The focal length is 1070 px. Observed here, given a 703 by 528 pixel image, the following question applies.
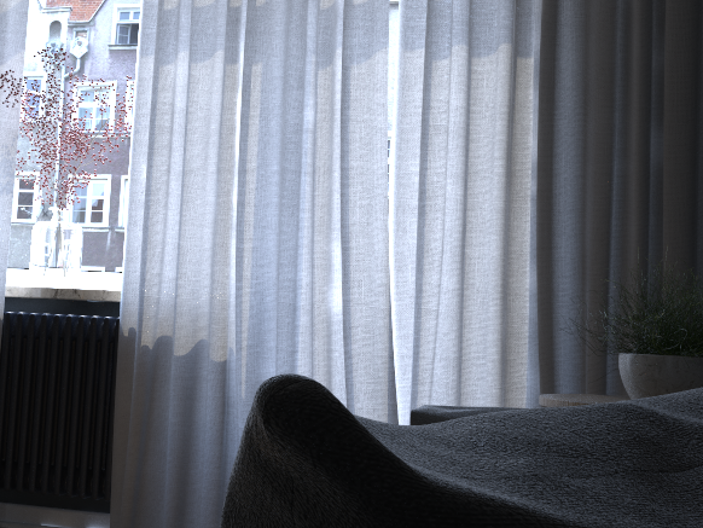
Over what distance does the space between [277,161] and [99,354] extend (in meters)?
0.89

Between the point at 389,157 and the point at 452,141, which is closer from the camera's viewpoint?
the point at 452,141

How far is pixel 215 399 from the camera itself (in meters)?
3.34

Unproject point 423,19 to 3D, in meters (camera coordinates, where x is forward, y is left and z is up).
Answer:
(3.34, -0.22, 0.76)

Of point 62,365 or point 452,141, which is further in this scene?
point 62,365

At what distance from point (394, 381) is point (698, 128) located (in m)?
1.15

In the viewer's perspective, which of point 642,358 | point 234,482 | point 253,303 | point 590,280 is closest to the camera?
point 234,482

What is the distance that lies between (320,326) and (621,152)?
1028 millimetres

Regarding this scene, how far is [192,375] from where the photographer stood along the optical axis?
341 centimetres

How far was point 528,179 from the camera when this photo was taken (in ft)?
10.5

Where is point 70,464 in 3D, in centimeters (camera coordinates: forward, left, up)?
(352, 93, -66)

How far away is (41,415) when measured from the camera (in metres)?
3.57

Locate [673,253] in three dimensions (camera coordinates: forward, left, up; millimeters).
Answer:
(3089, -912, 32)

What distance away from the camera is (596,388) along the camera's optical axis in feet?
10.2

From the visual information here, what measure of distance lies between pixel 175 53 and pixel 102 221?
792mm

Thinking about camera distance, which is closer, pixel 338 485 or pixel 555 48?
pixel 338 485

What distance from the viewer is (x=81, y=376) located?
3.54m

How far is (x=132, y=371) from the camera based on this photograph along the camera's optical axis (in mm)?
3472

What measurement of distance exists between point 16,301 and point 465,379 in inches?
65.1

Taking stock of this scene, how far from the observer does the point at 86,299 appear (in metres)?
3.66

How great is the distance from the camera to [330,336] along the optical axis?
3295mm

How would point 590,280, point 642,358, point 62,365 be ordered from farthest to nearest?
point 62,365 → point 590,280 → point 642,358

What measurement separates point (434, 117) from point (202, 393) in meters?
1.13
